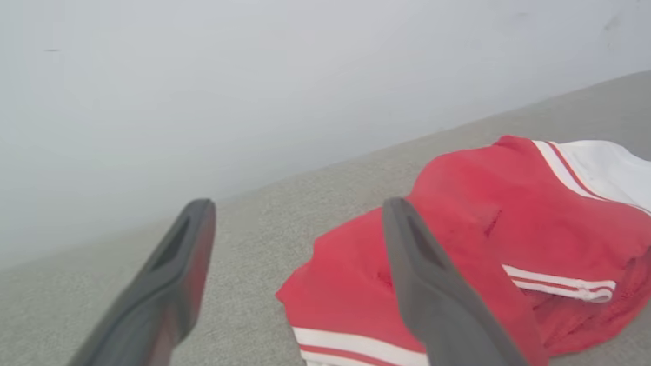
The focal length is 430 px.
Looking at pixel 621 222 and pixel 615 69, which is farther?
pixel 615 69

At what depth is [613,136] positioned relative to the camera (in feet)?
1.442

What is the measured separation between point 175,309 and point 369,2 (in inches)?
21.81

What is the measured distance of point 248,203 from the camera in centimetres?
42.8

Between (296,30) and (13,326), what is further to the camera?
(296,30)

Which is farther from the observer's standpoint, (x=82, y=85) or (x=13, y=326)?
(x=82, y=85)

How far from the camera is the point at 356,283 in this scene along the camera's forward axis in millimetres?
238

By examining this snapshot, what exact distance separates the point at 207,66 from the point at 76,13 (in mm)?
150

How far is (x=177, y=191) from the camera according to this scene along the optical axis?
0.579 metres

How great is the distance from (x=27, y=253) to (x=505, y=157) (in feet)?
1.925

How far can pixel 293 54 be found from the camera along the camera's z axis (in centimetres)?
55.3

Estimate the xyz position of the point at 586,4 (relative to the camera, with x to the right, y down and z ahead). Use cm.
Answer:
(42.4, -29.1, 68.8)

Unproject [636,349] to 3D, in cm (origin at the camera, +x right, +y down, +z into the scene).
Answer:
(17.7, 9.5, 24.0)

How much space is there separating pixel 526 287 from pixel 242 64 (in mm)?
423

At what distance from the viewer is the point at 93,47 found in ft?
1.527

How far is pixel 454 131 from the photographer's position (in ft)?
1.683

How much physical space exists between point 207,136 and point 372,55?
0.254m

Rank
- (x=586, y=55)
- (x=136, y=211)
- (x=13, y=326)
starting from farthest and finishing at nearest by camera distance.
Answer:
(x=586, y=55) > (x=136, y=211) > (x=13, y=326)

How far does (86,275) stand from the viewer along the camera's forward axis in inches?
14.33

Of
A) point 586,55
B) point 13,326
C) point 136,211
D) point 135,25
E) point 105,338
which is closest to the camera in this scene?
point 105,338

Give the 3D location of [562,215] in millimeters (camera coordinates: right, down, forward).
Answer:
(160, 22, 289)

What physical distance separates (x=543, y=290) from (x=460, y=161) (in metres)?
0.138

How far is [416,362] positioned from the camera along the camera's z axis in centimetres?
20.3
